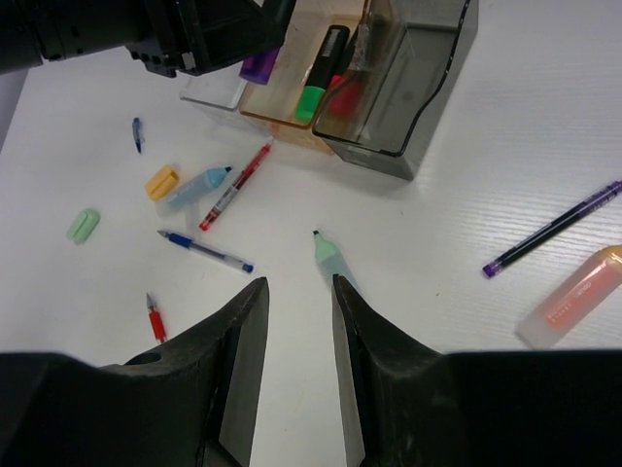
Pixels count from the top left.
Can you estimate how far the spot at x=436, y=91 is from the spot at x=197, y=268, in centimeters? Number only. 28
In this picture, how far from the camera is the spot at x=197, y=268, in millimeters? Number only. 405
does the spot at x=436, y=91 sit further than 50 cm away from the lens Nope.
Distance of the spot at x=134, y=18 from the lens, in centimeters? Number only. 21
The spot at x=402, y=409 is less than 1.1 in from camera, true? Nope.
